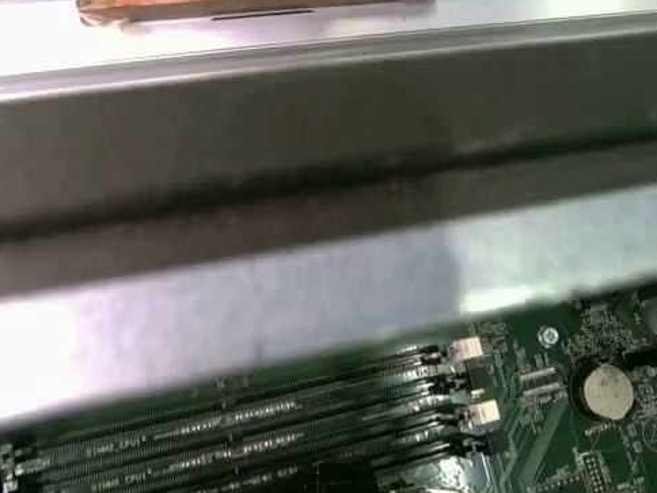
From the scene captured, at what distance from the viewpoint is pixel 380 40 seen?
244 millimetres

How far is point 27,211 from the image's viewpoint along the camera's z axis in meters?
0.030

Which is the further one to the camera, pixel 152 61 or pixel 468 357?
pixel 152 61

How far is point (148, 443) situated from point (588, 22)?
269mm

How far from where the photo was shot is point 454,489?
0.177 metres

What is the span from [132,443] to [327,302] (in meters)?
0.153

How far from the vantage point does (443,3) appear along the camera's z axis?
0.254 meters

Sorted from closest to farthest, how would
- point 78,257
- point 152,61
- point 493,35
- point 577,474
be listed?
point 78,257 → point 577,474 → point 152,61 → point 493,35

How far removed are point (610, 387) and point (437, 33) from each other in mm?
167

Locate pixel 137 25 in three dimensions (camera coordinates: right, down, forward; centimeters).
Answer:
(-7.8, -9.0, 22.2)

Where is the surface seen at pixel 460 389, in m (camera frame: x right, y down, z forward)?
(0.043, 0.047, 0.174)

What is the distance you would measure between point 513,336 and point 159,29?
0.608 feet

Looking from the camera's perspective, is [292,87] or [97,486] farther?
[97,486]

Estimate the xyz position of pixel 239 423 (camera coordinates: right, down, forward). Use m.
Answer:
(-0.028, 0.056, 0.168)

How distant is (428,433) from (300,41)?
16.8 centimetres

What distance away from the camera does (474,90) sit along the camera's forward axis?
3.7cm

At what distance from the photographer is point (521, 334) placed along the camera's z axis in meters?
0.197

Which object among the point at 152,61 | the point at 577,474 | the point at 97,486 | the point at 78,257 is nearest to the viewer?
the point at 78,257

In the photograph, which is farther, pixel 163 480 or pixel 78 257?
pixel 163 480

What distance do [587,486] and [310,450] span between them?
0.100 meters

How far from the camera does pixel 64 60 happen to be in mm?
212

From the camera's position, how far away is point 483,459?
0.182m

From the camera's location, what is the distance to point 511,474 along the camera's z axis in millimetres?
182
